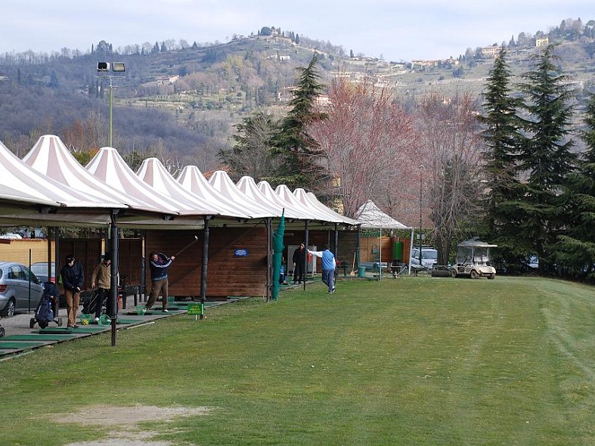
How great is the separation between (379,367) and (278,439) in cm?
585

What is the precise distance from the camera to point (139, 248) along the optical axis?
29056 mm

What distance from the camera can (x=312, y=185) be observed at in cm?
5609

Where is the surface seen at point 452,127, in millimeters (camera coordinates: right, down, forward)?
(10243, -6321, 58484)

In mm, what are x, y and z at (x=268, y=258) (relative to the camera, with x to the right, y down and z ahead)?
(-908, 1106, 27286)

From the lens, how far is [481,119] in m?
56.3

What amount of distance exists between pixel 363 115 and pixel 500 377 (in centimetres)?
4068

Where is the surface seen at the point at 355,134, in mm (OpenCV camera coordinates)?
(3420, -5175, 52016)

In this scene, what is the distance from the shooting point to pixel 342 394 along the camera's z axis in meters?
11.5

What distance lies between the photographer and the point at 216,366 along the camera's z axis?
13998 millimetres

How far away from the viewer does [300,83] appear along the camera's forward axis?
57.6 m

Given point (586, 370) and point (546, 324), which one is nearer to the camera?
point (586, 370)

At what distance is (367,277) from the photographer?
42.1 meters

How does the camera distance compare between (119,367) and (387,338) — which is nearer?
(119,367)

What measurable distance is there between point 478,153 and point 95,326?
137 ft

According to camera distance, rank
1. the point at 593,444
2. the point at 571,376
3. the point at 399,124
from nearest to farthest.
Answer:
the point at 593,444, the point at 571,376, the point at 399,124

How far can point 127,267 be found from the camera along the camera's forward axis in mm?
28542

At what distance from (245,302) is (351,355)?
12.5m

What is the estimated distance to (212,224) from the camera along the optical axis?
98.2ft

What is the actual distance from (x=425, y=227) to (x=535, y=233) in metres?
7.21

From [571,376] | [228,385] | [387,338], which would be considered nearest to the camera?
[228,385]

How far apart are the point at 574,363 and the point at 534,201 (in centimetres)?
4059
